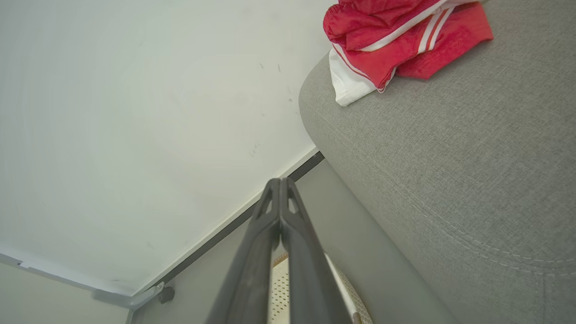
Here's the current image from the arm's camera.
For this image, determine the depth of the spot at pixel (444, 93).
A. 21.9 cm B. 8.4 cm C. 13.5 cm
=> A
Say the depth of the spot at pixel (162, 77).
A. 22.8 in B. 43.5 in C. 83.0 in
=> A
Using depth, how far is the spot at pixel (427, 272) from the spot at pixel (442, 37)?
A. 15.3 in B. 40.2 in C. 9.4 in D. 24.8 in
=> C
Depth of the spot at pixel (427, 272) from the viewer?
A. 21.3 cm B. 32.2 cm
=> A
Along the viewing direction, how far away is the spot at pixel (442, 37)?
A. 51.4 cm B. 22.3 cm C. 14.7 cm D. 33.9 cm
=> B
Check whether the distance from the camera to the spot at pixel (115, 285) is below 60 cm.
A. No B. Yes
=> A
